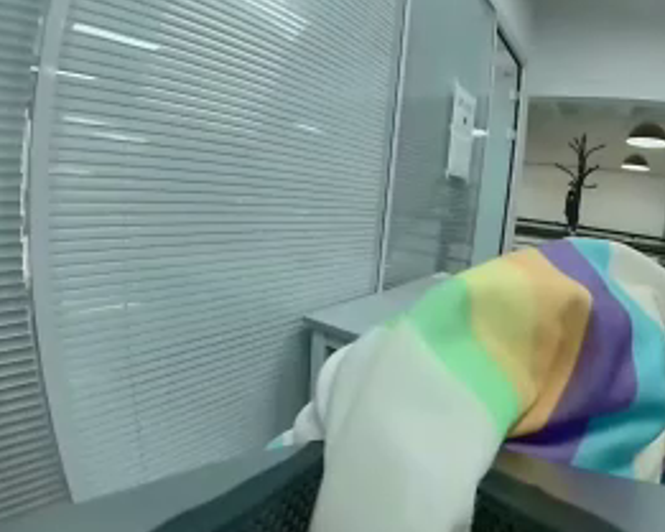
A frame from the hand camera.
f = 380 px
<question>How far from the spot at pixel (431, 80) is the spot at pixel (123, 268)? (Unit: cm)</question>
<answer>approx. 143.3 cm</answer>
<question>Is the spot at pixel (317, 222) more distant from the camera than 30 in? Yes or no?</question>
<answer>yes</answer>
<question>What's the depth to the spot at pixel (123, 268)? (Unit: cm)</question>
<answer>approx. 70.9 cm</answer>
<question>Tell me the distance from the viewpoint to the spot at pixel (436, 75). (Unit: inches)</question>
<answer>approx. 62.0 in</answer>
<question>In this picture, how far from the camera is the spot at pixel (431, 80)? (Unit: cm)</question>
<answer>approx. 154.0 cm</answer>
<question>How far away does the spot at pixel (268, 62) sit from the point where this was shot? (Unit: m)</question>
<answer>approx. 0.879 m</answer>
